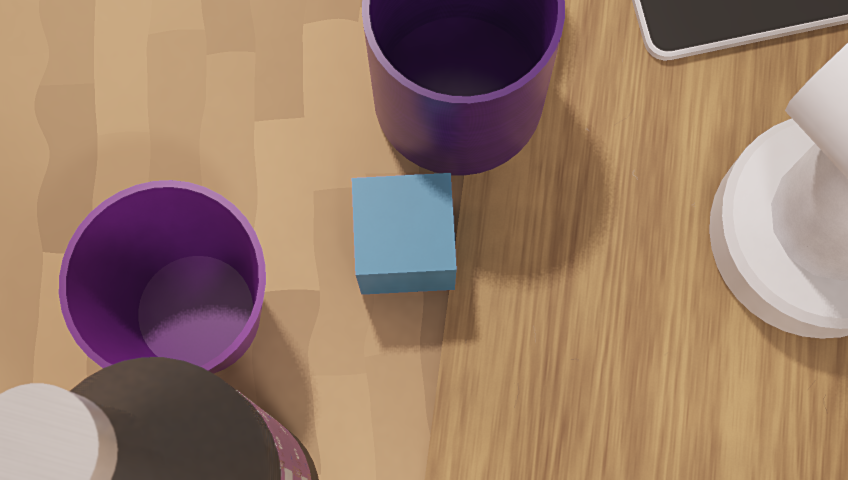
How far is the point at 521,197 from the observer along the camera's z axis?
600 millimetres

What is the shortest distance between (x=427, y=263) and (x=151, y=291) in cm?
14.0

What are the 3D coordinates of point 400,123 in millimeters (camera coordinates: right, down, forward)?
(-11, -53, 559)

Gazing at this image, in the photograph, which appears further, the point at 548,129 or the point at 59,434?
the point at 548,129

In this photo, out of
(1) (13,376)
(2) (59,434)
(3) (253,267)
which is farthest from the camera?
(1) (13,376)

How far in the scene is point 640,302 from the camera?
1.925 ft

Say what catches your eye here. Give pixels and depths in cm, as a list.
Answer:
- block (404, 233): 54.9 cm

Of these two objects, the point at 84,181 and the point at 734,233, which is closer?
the point at 734,233

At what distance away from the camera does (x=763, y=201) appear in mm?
562

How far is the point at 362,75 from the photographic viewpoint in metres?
0.618

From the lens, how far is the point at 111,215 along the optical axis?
20.82 inches

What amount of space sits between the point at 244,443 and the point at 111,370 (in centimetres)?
4.9

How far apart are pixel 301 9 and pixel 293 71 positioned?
0.111 ft

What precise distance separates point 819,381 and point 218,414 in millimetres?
321

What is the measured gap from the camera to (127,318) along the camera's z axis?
0.572m

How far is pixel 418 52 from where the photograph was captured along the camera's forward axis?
0.614 meters

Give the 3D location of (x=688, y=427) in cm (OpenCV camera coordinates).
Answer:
(12.4, 8.8, 57.2)

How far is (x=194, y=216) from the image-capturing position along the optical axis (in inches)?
21.64
